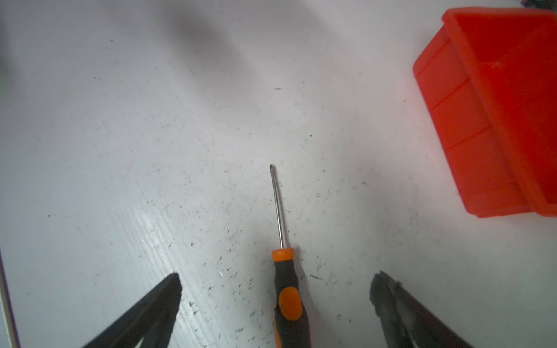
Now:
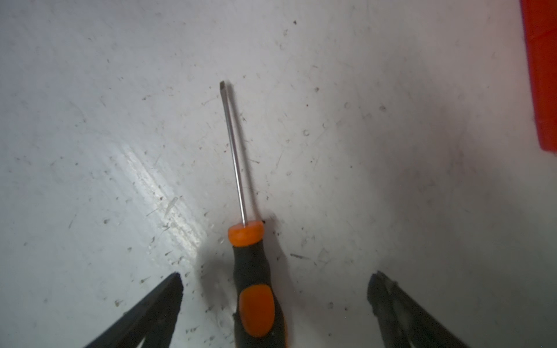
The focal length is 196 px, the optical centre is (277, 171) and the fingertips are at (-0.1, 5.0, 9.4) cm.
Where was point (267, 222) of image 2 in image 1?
[295, 250]
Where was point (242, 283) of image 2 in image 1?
[281, 285]
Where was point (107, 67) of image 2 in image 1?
[207, 153]
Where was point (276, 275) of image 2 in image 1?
[300, 289]
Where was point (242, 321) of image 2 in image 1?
[281, 311]
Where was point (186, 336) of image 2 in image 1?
[235, 335]
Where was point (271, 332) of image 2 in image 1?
[300, 318]
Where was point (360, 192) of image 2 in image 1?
[354, 235]
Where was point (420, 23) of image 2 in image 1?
[381, 138]
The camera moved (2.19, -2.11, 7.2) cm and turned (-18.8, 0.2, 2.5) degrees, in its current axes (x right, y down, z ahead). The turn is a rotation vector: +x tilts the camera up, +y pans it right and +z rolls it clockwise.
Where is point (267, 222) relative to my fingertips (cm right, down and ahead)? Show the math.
Same point in image 1: (295, 250)
Lens distortion: small, but non-square pixels can throw off triangulation
Depth by eye: about 11.2 cm
Right of the camera = (x - centre x) * depth / focal length = (267 - 277) * 11.2 / 196 = -0.6 cm
Down from the camera = (y - centre y) * depth / focal length = (222 - 171) * 11.2 / 196 = 2.9 cm
From the fingertips = (right, down, depth) - fingertips = (-0.6, 2.9, 11.2) - (-0.1, 5.0, 9.4) = (-0.5, -2.1, 1.8) cm
Between the fingers? no
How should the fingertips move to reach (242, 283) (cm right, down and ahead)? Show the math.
Same point in image 1: (281, 285)
Lens distortion: small
With the camera's turn undone = (281, 285) rotated by (18.8, -0.2, -2.5) degrees = (283, 210)
Shift in y = 210 - 283 = -73 px
Pixels from centre = 210 - 171 = 39 px
Depth = (focal length * move down - pixels from centre * move ahead) / shift = (196 * (-2.11) - 39 * 7.2) / (-73) = (-413.56 - 280.8) / (-73) = -694.36 / (-73) = 9.5 cm
Right of the camera: about -1.7 cm
Down from the camera: about 5.1 cm
From the fingertips = (right, down, depth) - fingertips = (-1.7, 5.1, 9.5) - (-0.1, 5.0, 9.4) = (-1.6, 0.1, 0.1) cm
Between the fingers? yes
